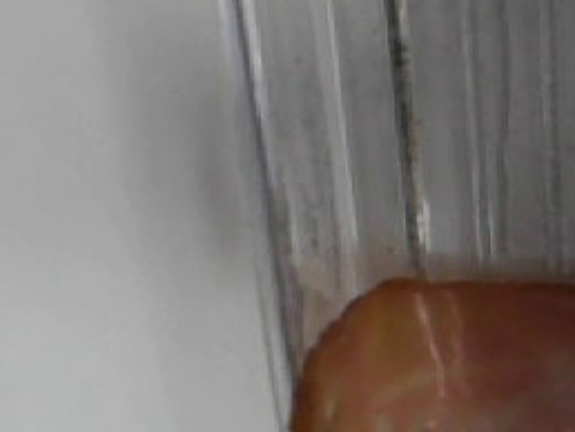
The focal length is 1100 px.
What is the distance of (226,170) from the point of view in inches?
6.71

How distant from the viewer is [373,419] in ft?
0.524

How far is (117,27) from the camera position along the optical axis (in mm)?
165

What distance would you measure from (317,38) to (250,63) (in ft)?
0.035

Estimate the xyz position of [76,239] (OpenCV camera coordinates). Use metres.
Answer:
(-0.033, 0.004, 0.177)

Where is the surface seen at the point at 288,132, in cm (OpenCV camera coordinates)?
(0.0, -1.3, 16.8)

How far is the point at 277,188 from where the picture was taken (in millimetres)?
171

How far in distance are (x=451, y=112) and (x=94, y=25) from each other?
0.054 m

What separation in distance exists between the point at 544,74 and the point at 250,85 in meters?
0.043

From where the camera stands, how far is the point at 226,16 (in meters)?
0.163

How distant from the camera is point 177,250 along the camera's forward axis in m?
0.176

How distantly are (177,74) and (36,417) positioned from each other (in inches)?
2.56

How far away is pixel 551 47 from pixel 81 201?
0.075 meters

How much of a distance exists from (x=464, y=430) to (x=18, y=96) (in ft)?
0.282

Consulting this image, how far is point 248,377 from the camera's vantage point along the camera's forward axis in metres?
0.182

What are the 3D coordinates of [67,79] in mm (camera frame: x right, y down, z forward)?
(-33, -20, 168)

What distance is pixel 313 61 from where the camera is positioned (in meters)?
0.164

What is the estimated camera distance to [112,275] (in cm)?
17.8
